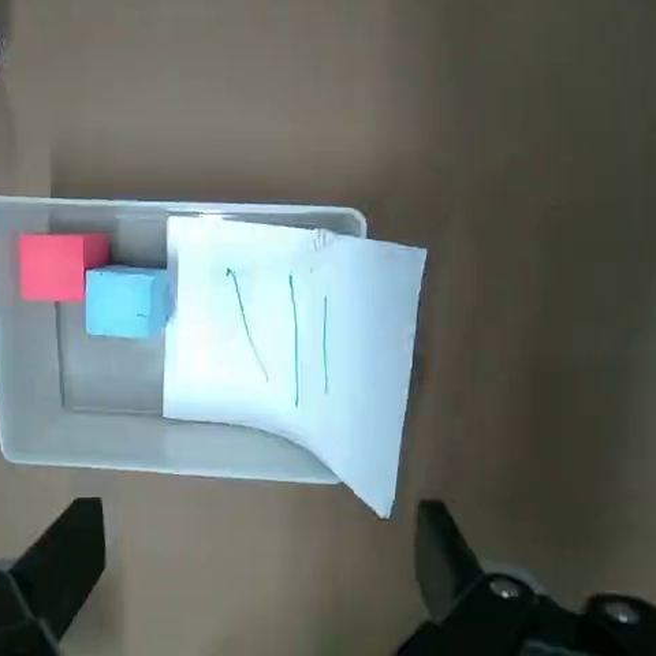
- shift to point the jaws at the red block at x=63, y=267 (cm): 20.4 left, then 7.1 up
- the light-blue block at x=127, y=302 vertical alignment error from the gripper axis, hand camera (cm): 3.8 up
- the white plastic bin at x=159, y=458 fingertip range (cm): 36.6
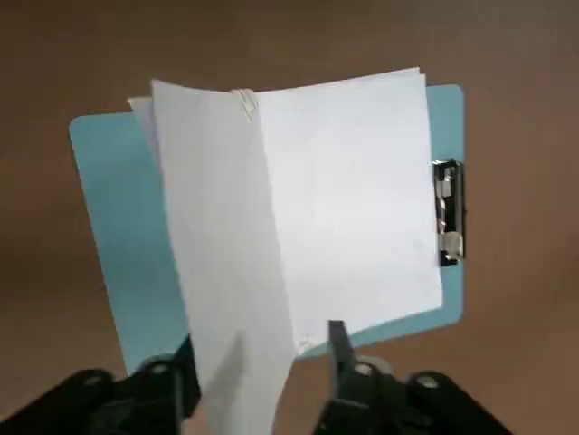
- shift to point the jaws at the clipboard at x=126, y=236 (cm): 11.7 left, then 2.6 up
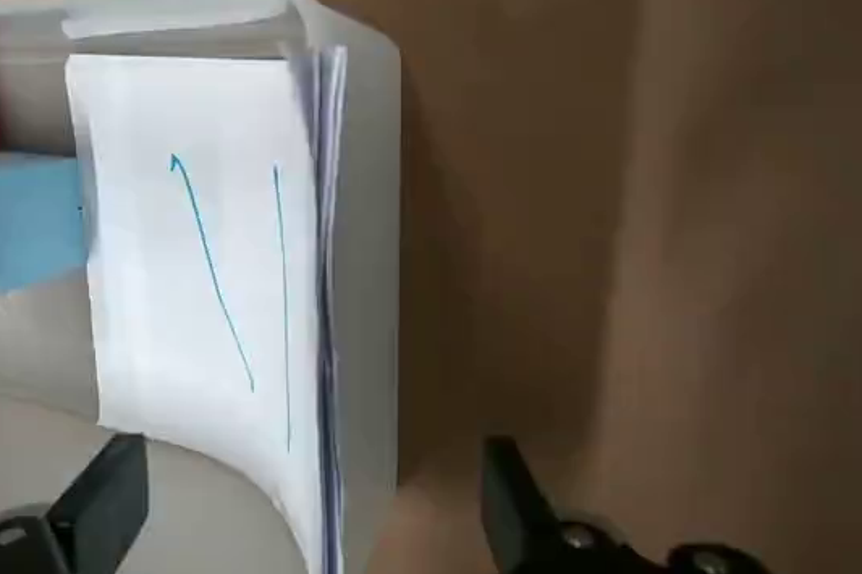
- shift to point the jaws at the white plastic bin at x=364, y=256 (cm): 1.2 right, then 3.8 up
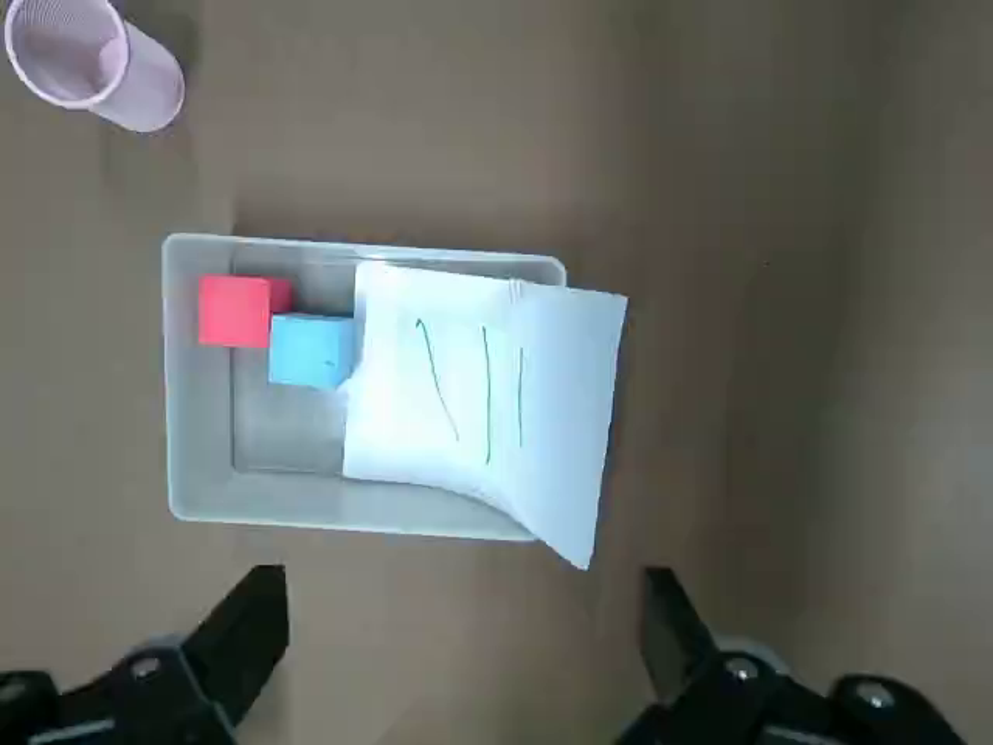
- shift to point the jaws at the red cube at x=235, y=309 (cm): 22.6 left, then 6.6 up
